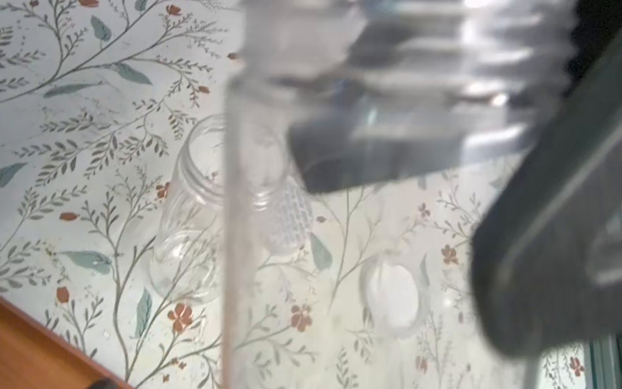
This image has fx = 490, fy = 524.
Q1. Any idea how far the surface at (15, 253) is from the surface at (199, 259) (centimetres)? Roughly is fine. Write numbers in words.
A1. eleven centimetres

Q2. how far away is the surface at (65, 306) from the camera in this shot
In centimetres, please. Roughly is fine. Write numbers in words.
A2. thirty-two centimetres

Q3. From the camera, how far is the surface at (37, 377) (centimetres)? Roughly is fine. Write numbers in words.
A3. twenty-nine centimetres

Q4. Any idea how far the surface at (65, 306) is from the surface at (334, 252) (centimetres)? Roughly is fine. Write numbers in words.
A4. twenty-nine centimetres

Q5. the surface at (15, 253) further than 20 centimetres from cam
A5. yes

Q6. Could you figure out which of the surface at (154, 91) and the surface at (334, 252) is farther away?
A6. the surface at (154, 91)

